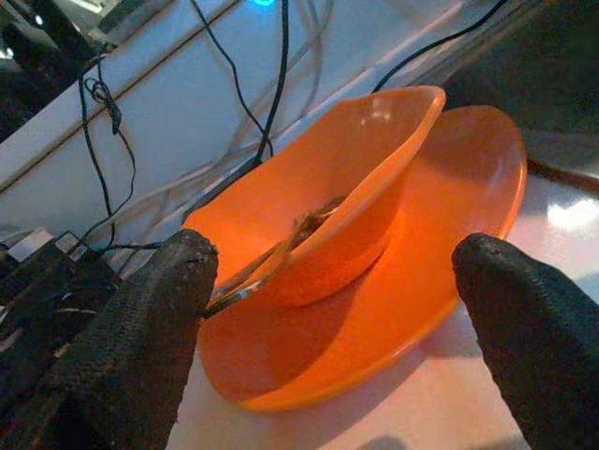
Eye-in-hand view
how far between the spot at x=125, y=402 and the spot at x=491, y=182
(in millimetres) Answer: 184 millimetres
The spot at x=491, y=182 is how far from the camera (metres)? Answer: 0.188 metres
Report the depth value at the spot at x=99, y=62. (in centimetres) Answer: 45.3 centimetres
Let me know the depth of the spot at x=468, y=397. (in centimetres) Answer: 13.1 centimetres
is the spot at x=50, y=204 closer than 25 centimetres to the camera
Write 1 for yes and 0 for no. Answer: 0
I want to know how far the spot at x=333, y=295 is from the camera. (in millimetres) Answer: 208 millimetres
